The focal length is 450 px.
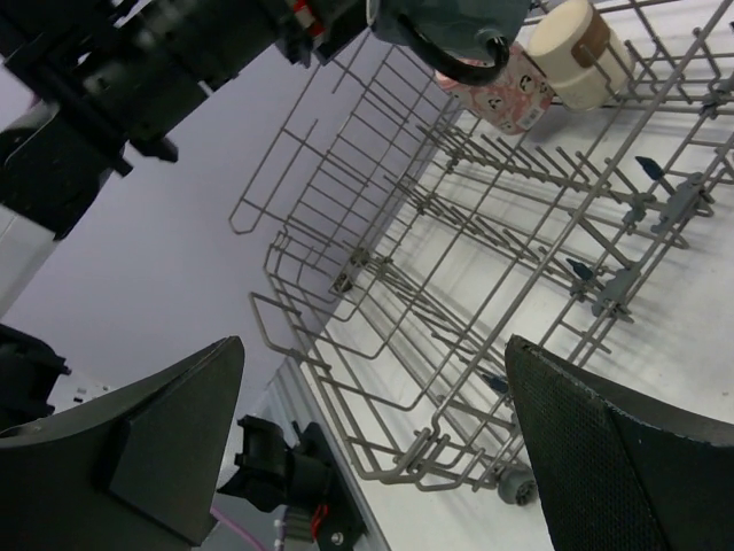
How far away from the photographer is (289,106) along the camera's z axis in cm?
66.9

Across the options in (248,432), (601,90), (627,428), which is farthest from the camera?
(248,432)

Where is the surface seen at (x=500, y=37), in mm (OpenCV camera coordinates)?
(73, -145, 264)

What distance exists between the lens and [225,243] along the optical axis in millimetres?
714

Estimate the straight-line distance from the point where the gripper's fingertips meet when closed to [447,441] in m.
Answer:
0.19

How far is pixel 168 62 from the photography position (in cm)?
24.8

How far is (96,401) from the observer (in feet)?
0.30

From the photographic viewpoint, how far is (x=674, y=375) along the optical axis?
33.5cm

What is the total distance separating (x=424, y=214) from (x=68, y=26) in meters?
0.50

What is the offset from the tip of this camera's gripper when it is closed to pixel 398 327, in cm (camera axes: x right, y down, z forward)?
(3.1, 4.2, 44.8)

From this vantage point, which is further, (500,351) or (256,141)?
(256,141)

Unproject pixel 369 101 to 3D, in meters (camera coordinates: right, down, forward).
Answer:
(-0.009, -0.267, 0.664)

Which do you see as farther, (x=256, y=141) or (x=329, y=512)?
(x=256, y=141)

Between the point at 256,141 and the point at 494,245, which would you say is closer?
the point at 494,245

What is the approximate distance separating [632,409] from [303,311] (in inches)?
27.95

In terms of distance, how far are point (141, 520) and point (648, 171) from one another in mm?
420

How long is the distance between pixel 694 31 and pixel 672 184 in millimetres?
173

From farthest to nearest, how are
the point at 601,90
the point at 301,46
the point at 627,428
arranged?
the point at 601,90 > the point at 301,46 > the point at 627,428

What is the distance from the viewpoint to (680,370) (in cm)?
33.4

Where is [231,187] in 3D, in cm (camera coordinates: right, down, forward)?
(-22.1, -14.4, 68.4)

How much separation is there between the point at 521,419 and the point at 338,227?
0.61m

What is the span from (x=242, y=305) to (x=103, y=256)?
0.720ft

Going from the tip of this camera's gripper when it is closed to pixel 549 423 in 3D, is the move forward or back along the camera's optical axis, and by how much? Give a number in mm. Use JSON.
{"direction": "back", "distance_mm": 40}

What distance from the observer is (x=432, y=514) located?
1.450 ft

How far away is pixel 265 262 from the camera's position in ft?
2.28

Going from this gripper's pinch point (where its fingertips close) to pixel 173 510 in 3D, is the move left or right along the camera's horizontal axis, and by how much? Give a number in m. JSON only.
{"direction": "left", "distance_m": 0.043}

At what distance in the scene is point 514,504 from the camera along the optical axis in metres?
0.39
